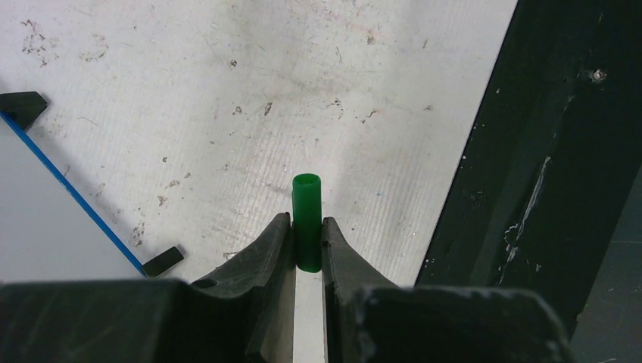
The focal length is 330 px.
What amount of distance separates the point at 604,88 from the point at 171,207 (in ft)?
1.159

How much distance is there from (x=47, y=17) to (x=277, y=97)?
0.194 meters

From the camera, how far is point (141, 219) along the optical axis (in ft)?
0.867

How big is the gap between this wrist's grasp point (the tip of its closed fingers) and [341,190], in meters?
0.114

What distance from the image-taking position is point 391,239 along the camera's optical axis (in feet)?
0.861

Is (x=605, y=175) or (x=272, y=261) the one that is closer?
(x=272, y=261)

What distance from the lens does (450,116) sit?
0.841ft

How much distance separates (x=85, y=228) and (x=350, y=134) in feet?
0.749

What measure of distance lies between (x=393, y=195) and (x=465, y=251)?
0.074 metres

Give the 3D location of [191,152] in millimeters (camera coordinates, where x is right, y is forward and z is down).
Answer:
(-102, 261, -27)

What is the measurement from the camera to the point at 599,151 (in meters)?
0.254

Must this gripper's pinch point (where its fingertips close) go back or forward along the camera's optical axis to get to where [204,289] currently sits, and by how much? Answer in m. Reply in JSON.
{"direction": "back", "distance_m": 0.082}

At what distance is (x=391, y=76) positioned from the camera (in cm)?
25.5

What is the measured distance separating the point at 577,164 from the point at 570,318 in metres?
0.124

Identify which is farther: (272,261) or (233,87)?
(233,87)

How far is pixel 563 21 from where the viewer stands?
0.249 meters

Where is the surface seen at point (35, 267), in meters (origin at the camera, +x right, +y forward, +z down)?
(-0.235, 0.267, 0.068)

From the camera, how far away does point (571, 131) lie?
0.832ft

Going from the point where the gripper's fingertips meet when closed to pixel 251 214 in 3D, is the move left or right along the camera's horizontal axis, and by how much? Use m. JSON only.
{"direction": "left", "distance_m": 0.049}

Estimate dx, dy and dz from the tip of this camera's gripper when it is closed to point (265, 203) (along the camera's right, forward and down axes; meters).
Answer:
(-0.038, 0.113, -0.003)

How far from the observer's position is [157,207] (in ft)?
0.864

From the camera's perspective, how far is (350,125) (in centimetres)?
25.8

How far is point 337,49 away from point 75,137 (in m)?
0.221

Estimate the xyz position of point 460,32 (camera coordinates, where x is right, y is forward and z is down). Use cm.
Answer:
(11.0, 25.2, -11.9)
